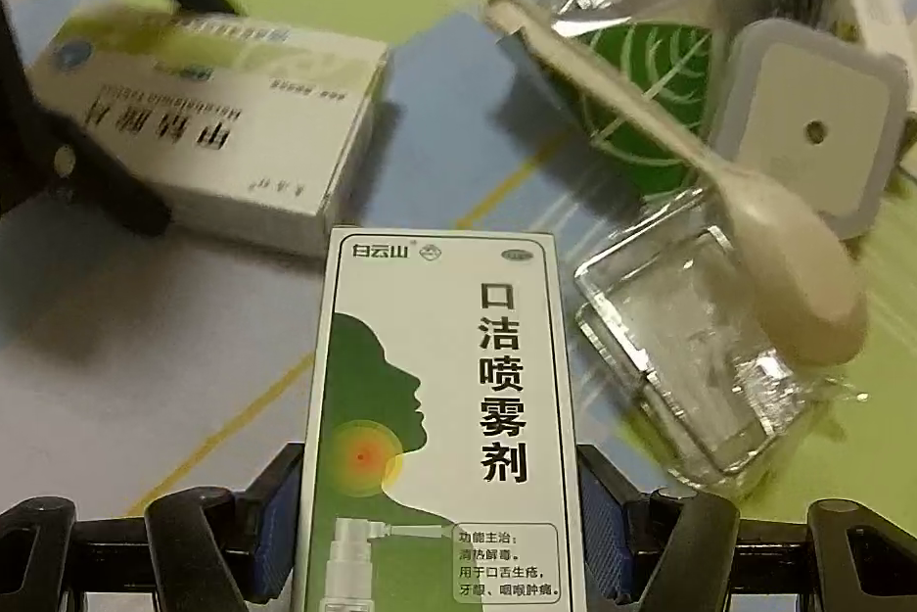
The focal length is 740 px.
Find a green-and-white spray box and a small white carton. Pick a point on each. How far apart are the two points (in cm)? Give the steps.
Green-and-white spray box: at (438, 485), depth ≈ 12.4 cm
Small white carton: at (243, 117), depth ≈ 20.6 cm
Gap in the image plane ≈ 10.1 cm
Depth gap = 20.6 − 12.4 = 8.2 cm
Straight-line distance = √(gap in the image plane² + depth gap²) = √(10.1² + 8.2²) = 13.0 cm
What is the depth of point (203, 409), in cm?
19.1
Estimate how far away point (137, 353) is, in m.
0.20
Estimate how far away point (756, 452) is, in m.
0.17
